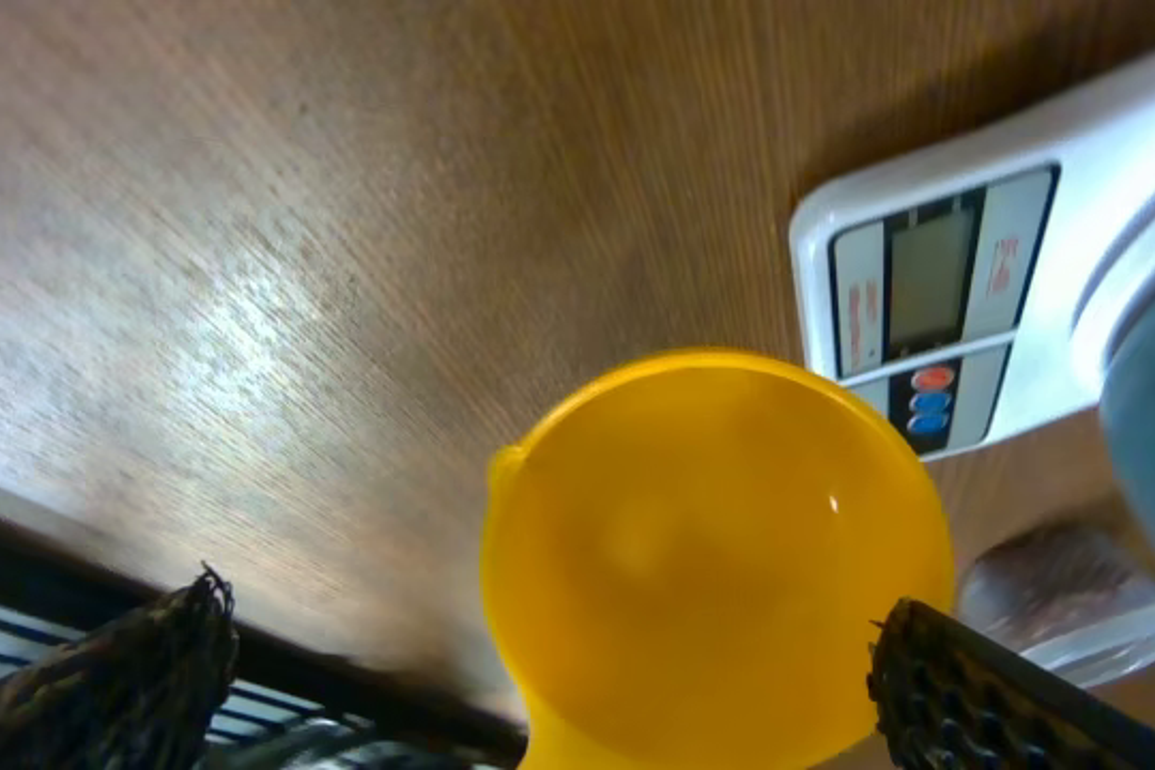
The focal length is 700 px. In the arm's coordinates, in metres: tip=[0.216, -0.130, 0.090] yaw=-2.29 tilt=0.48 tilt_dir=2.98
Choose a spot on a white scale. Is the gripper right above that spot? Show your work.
White scale: at (989, 249)
Spot straight below the gripper: (446, 201)
Offset right in the image ≈ 0.142 m
Offset up in the image ≈ -0.022 m
Image right, in the arm's axes = (cos(yaw), sin(yaw)) = (cos(-2.29), sin(-2.29)) = (-0.659, -0.752)
Image up, in the arm's axes = (-sin(yaw), cos(yaw)) = (0.752, -0.659)
Move = offset right × image right + offset up × image up = 0.142 × (-0.659, -0.752) + (-0.022) × (0.752, -0.659) = (-0.110, -0.092) m
Target = tip + move = (0.216, -0.130) + (-0.110, -0.092) = (0.106, -0.222) m
Length of the move = √((-0.110)² + (-0.092)²) = 0.143 m
Lined up (within 0.02 m)? 0.143 ≥ 0.02, so no
